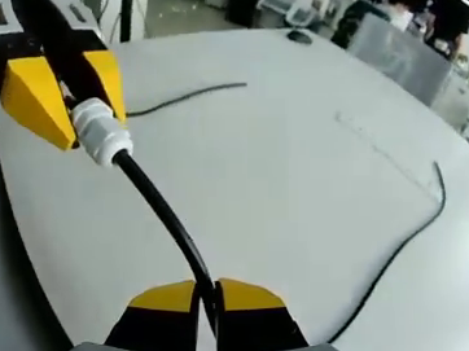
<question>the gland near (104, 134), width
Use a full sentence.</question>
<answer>The width of the gland near (104, 134) is 0.020 meters.</answer>
